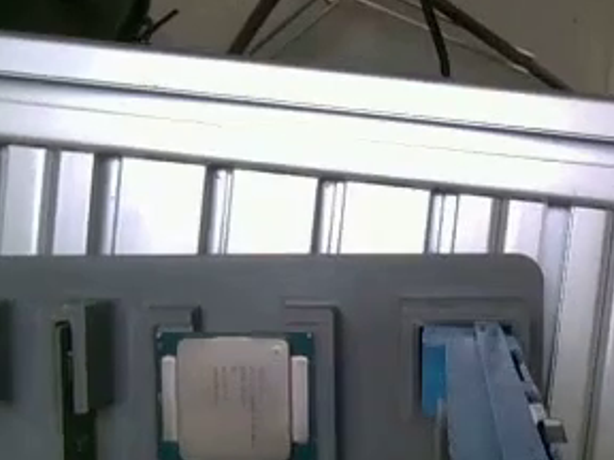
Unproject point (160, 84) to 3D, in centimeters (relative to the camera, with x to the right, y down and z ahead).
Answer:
(-5.0, -5.1, 30.9)

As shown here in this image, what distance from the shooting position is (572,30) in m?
1.06

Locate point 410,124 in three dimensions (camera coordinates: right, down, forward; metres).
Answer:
(0.037, -0.037, 0.299)

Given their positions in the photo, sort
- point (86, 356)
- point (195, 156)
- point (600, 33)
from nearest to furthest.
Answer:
point (86, 356), point (195, 156), point (600, 33)

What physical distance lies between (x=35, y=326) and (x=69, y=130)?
70mm

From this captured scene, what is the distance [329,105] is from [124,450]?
137 mm

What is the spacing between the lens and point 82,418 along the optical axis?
285mm

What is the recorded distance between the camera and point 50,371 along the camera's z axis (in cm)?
28.9

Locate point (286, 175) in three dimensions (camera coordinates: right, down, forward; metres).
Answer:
(-0.006, -0.019, 0.305)

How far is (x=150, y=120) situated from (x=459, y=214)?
0.11 metres

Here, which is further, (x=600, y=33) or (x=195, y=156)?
(x=600, y=33)

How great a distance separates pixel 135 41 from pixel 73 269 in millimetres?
838

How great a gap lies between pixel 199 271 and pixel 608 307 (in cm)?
14.2

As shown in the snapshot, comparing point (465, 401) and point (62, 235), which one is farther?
point (62, 235)

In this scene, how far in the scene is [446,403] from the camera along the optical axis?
0.594 feet

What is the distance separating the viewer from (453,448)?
0.15 metres

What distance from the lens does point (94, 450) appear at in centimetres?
29.1

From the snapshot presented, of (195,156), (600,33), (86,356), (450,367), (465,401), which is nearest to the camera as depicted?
(465,401)

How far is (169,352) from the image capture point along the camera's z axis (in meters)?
0.29

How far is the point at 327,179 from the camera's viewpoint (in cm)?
30.6

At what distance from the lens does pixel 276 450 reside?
276 millimetres

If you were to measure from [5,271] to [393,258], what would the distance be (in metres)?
0.13

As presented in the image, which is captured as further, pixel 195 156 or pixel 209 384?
pixel 195 156
